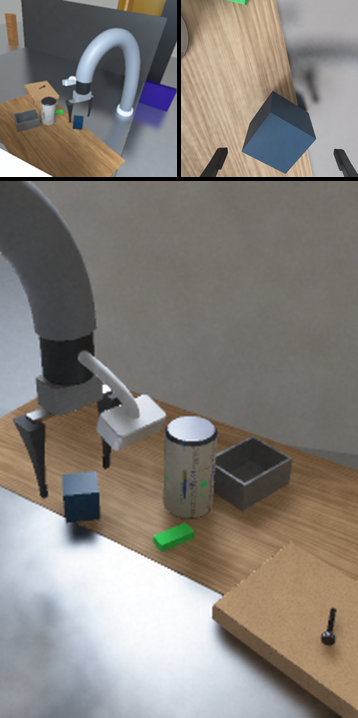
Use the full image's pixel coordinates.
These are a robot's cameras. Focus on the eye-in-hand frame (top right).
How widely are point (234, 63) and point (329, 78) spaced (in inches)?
3.71

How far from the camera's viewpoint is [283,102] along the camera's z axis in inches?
6.91

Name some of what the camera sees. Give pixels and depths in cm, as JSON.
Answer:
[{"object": "cube", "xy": [279, 133], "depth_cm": 15.1}]

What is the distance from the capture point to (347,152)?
213 mm

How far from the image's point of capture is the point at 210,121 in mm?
203

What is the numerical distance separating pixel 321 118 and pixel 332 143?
3.7cm

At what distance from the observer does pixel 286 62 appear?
0.175 m

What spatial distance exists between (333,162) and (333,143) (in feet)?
0.091

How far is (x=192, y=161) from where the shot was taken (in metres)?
0.224

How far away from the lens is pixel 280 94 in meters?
0.187

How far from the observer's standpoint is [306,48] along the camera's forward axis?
0.564ft

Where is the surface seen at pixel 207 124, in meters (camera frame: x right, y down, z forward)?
(-0.066, 0.039, 0.204)

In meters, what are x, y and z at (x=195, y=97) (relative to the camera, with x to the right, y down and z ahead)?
(-0.074, 0.009, 0.193)

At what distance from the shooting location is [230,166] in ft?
0.735

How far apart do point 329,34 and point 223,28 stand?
96 mm
